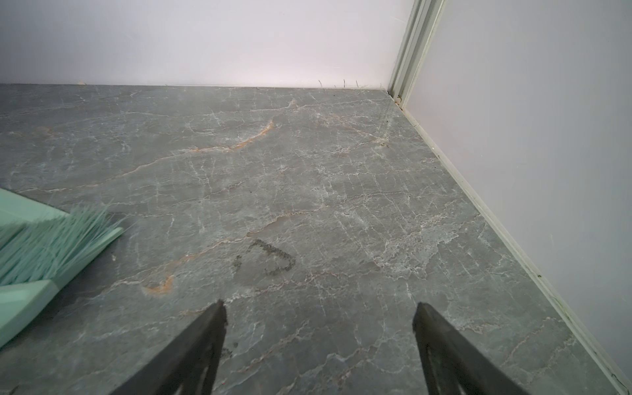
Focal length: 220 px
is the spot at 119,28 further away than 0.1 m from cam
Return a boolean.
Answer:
True
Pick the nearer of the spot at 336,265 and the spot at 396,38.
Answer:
The spot at 336,265.
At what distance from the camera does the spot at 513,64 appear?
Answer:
0.261 m.
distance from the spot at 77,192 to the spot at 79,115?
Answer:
0.138 m.
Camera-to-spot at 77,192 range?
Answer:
0.207 m.
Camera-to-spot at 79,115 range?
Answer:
0.278 m.
